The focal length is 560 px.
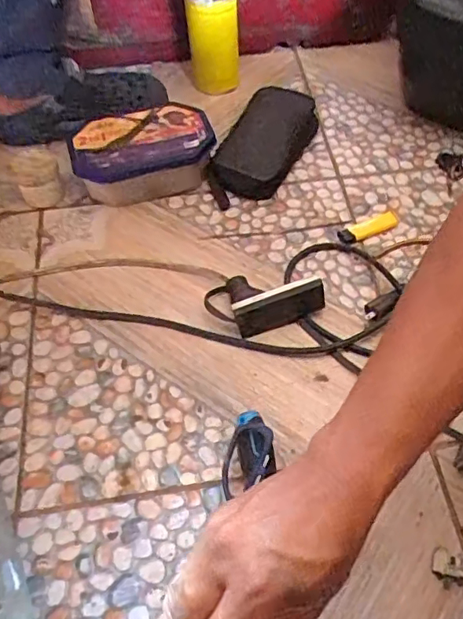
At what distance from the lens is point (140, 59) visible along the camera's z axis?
94.2 centimetres

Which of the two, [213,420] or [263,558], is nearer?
[263,558]

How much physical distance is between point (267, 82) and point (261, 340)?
1.562 feet

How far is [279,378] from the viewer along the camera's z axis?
0.600 metres

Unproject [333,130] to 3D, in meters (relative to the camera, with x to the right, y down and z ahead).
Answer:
(0.157, -0.272, 0.855)

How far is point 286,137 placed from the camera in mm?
807

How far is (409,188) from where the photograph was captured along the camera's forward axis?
0.766 m

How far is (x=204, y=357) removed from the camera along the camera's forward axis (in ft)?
2.024

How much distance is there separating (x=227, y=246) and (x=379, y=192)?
229 mm

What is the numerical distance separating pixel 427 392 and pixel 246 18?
29.24 inches

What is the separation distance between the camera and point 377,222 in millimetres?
728

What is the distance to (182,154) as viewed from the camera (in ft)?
2.468

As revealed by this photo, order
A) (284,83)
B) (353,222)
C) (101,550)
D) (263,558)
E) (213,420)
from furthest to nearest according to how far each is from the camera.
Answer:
(284,83), (353,222), (213,420), (101,550), (263,558)

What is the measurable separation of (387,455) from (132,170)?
21.44 inches

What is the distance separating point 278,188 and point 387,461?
52.4 centimetres

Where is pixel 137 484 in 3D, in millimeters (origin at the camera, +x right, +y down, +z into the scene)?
(-88, 167, 542)

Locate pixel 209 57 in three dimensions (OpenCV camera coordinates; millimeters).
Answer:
(-31, -383, 875)

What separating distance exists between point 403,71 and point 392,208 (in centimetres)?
26.8

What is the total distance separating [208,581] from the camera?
0.281m

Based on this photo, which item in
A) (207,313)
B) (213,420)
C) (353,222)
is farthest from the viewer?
(353,222)

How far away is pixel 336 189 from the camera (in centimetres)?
77.8

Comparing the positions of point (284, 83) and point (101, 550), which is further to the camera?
point (284, 83)
